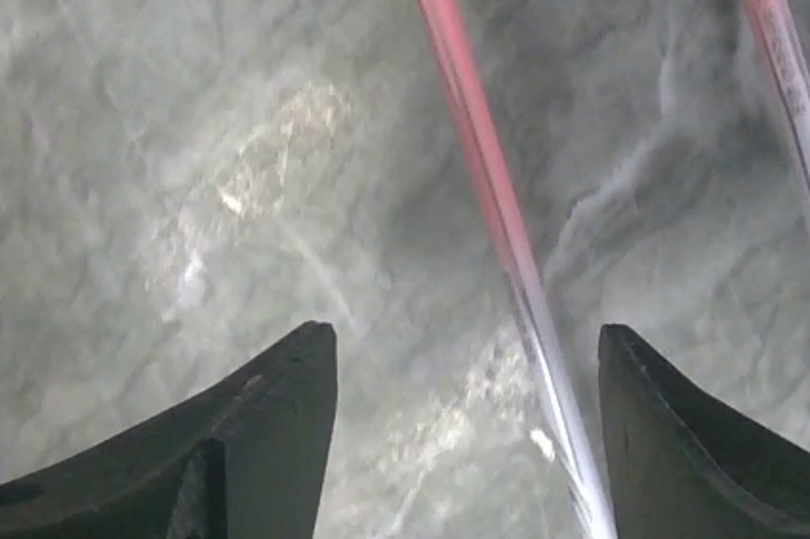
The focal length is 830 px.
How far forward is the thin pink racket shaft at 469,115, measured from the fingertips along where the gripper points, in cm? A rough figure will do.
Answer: Around 4 cm.
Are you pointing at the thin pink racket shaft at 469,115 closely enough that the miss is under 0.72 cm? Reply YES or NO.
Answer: NO.
